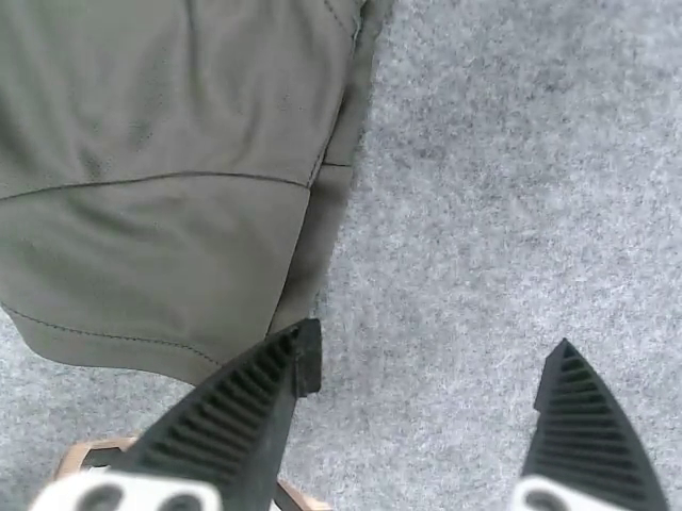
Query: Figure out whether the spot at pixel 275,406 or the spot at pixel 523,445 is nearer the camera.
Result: the spot at pixel 275,406
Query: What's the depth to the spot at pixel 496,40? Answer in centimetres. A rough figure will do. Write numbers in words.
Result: eighteen centimetres
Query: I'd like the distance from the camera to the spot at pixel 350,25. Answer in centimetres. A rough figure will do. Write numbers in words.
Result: eighteen centimetres
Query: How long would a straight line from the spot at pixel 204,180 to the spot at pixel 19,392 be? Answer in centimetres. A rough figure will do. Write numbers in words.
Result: thirteen centimetres
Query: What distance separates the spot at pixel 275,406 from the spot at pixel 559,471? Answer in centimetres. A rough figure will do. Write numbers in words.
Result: five centimetres
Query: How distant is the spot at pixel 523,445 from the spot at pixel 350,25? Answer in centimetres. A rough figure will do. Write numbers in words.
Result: twenty centimetres
